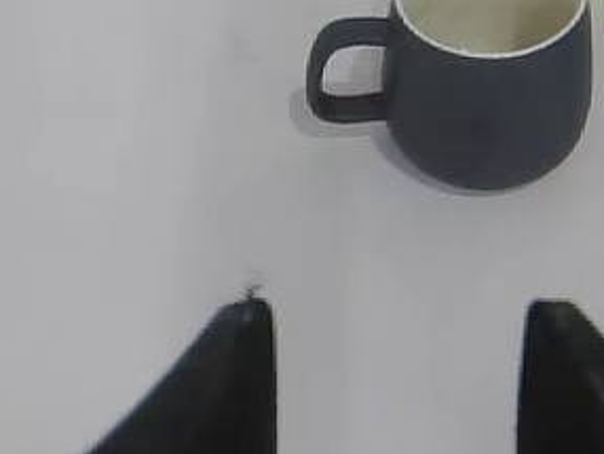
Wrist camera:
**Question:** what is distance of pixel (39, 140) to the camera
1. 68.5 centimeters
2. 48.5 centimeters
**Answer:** 2. 48.5 centimeters

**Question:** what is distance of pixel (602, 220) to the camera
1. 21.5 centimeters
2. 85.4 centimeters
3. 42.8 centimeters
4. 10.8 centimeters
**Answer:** 3. 42.8 centimeters

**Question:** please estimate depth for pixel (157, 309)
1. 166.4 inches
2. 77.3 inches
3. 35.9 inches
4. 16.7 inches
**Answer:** 4. 16.7 inches

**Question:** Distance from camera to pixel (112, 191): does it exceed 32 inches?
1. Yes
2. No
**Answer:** 2. No

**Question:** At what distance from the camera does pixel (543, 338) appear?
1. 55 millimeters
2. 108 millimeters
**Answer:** 2. 108 millimeters

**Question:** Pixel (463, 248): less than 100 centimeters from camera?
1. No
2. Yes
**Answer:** 2. Yes

